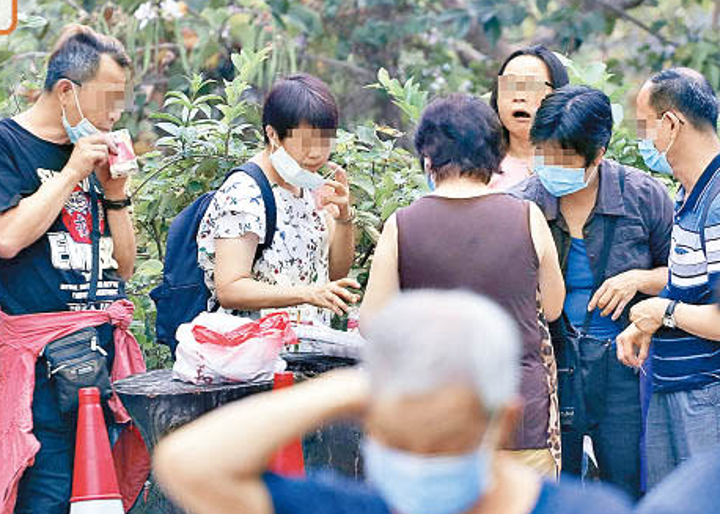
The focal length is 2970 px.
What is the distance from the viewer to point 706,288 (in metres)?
7.94

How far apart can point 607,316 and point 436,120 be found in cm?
122

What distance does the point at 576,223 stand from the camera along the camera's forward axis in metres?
8.84

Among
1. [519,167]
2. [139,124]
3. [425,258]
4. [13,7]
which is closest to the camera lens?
[425,258]

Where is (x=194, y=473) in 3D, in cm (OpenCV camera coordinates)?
(-22, 29, 395)

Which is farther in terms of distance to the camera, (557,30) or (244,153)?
(557,30)

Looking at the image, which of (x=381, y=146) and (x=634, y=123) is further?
(x=381, y=146)

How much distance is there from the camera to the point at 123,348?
911cm

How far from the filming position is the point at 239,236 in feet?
28.4

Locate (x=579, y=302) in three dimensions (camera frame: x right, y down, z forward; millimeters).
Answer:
(647, 135, 8751)

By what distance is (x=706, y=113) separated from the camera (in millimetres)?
8236

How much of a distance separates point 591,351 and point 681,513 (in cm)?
470

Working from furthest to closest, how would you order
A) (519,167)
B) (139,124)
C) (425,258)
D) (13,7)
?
(139,124) → (13,7) → (519,167) → (425,258)

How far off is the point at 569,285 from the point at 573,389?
0.31 m

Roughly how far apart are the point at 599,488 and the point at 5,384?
14.9ft

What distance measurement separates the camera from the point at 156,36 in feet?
57.7

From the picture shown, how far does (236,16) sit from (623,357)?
31.2 ft

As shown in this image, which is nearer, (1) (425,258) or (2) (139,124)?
(1) (425,258)

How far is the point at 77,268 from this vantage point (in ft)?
28.4

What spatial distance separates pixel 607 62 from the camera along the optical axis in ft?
61.2

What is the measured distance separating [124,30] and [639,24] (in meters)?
3.49

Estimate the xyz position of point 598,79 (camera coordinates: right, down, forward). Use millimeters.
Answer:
(877, -654, 10918)

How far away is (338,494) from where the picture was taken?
4076 millimetres
